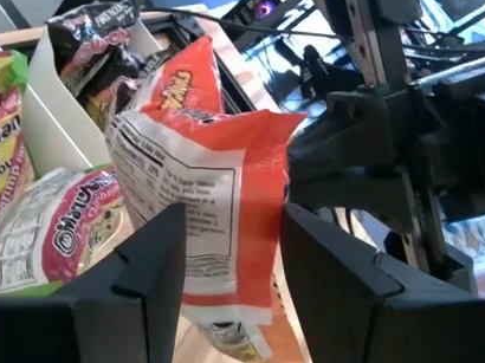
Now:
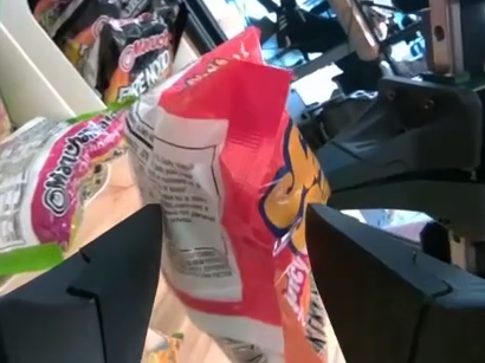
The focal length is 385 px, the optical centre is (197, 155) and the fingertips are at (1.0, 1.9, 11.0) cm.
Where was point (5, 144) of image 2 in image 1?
[27, 192]
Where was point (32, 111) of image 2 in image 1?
[54, 163]
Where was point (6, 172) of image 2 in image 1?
[24, 216]
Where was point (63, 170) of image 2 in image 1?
[73, 215]
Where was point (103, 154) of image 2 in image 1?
[113, 201]
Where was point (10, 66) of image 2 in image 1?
[36, 123]
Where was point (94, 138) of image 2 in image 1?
[104, 187]
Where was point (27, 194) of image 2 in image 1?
[40, 236]
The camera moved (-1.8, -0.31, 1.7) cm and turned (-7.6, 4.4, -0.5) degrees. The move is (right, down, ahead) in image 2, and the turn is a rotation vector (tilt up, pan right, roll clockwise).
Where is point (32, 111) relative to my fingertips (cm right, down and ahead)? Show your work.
Same point in image 1: (54, 163)
Lens distortion: small
With the camera's turn undone = (54, 163) rotated by (7.6, -4.4, 0.5) degrees = (18, 110)
Disparity in x = 18 - 32 = -14 px
Pixels from centre = 18 - 197 = -179 px
Depth = (focal length * move right - pixels from centre * move ahead) / disparity = (385 * (-1.8) - (-179) * 1.7) / (-14) = (-693 - (-304.3)) / (-14) = -388.7 / (-14) = 27.8 cm
Right of the camera = (x - centre x) * depth / focal length = (32 - 197) * 27.8 / 385 = -11.9 cm
Down from the camera = (y - centre y) * depth / focal length = (111 - 155) * 27.8 / 385 = -3.2 cm
From the fingertips = (right, down, depth) - fingertips = (-11.9, -3.2, 27.8) - (1.0, 1.9, 11.0) = (-12.9, -5.1, 16.8) cm
Between the fingers? no
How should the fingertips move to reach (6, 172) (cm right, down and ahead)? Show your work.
Same point in image 1: (24, 216)
Lens distortion: small
With the camera's turn undone = (24, 216) rotated by (7.6, -4.4, 0.5) degrees = (-11, 164)
Disparity in x = -11 - 6 = -17 px
Pixels from centre = -11 - 197 = -208 px
Depth = (focal length * move right - pixels from centre * move ahead) / disparity = (385 * (-1.8) - (-208) * 1.7) / (-17) = (-693 - (-353.6)) / (-17) = -339.4 / (-17) = 20.0 cm
Right of the camera = (x - centre x) * depth / focal length = (6 - 197) * 20.0 / 385 = -9.9 cm
Down from the camera = (y - centre y) * depth / focal length = (172 - 155) * 20.0 / 385 = 0.9 cm
From the fingertips = (right, down, depth) - fingertips = (-9.9, 0.9, 20.0) - (1.0, 1.9, 11.0) = (-10.9, -1.0, 9.0) cm
Between the fingers? no
